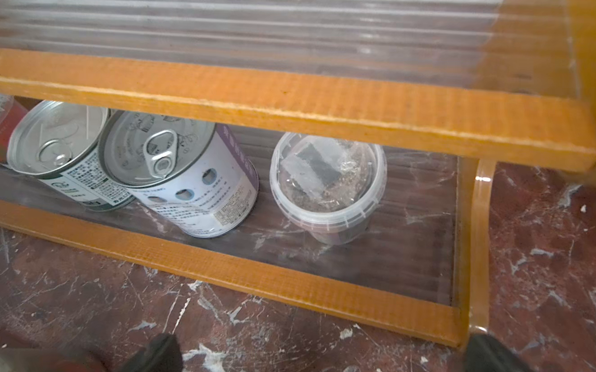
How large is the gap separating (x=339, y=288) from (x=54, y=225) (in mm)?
245

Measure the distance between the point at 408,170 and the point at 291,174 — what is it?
12.1 centimetres

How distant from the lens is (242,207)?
240mm

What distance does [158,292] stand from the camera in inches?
10.06

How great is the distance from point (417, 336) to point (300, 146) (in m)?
0.132

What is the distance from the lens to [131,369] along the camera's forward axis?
79 mm

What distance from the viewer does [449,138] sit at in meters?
0.086

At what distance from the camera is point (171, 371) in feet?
0.308

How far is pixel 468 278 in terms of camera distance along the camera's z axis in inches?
7.03

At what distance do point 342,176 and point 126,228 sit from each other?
20.4 centimetres

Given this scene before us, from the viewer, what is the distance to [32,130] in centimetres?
24.8

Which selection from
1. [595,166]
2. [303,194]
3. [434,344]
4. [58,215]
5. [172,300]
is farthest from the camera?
[58,215]

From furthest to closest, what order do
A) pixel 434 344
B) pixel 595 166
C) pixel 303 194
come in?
1. pixel 434 344
2. pixel 303 194
3. pixel 595 166

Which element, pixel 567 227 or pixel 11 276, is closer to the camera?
pixel 567 227

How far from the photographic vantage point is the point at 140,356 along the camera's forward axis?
0.277 ft

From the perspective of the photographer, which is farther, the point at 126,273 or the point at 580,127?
the point at 126,273

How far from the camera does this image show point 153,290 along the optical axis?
10.12 inches

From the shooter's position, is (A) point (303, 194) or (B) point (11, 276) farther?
(B) point (11, 276)

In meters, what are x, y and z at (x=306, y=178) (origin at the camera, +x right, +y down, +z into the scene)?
(0.006, -0.004, 0.182)

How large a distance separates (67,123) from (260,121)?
21.6 centimetres

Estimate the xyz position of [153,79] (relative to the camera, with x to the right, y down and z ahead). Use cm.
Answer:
(-5.4, -3.8, 11.9)

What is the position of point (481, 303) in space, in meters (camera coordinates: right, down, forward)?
(0.105, 0.062, 0.168)

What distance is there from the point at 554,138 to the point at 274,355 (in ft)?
0.675
